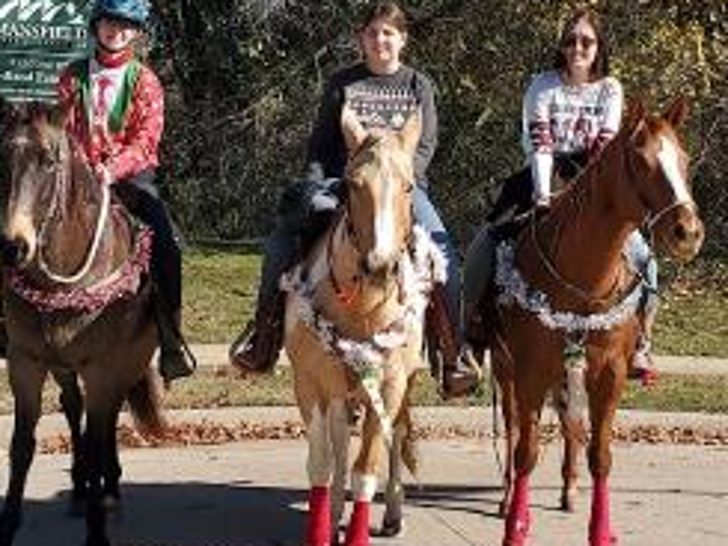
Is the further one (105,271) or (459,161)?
(459,161)

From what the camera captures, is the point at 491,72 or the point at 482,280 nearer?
the point at 482,280

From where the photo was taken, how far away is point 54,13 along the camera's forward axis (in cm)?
1704

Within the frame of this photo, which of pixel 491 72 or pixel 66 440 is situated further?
pixel 491 72

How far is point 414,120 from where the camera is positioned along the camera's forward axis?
25.6ft

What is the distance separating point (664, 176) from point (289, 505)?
11.2 feet

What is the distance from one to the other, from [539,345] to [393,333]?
104cm

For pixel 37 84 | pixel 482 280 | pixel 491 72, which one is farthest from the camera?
pixel 491 72

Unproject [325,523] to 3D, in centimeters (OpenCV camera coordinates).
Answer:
(-17, 112, 809)

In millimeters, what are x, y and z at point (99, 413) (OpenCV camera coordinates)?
(-1260, 673, 8705)

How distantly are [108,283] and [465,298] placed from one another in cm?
193

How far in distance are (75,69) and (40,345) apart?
1.45m

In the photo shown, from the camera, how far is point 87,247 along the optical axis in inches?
325

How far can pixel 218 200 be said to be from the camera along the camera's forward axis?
2613cm

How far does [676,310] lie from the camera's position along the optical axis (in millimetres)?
19816

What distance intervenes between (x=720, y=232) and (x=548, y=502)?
12.9 meters

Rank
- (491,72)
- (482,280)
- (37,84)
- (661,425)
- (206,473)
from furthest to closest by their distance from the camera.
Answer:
1. (491,72)
2. (37,84)
3. (661,425)
4. (206,473)
5. (482,280)

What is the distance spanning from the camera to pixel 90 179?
8.27 meters

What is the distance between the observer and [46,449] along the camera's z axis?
1210 cm

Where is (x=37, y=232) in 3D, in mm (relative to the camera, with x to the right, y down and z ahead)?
(-1409, -173, 7879)

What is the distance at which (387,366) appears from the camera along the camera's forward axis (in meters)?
7.92

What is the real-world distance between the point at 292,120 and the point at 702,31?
22.5 ft

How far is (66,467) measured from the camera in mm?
11456
